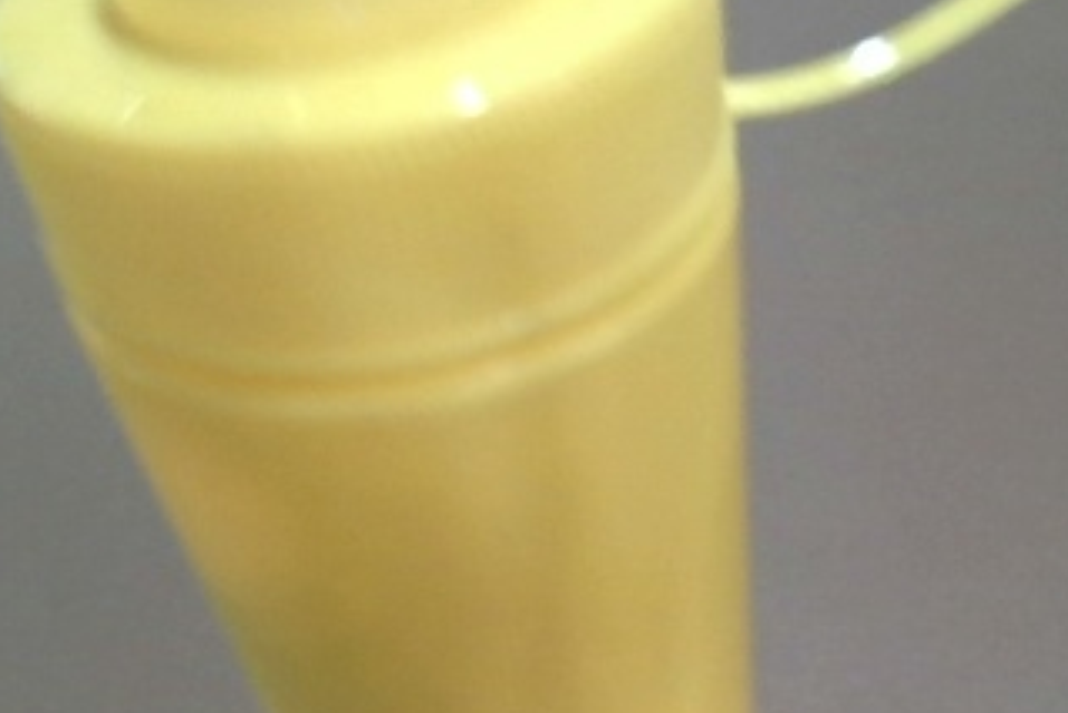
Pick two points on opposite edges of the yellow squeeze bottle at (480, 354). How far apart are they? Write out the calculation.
Physical size ≈ 5.5 cm
Opposite edges: (152, 478), (735, 259)
Size in the image = √((735 - 152)² + (478 - 259)²) = 623 px
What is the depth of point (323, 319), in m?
0.096
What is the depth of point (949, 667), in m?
0.246
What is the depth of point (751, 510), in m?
0.280
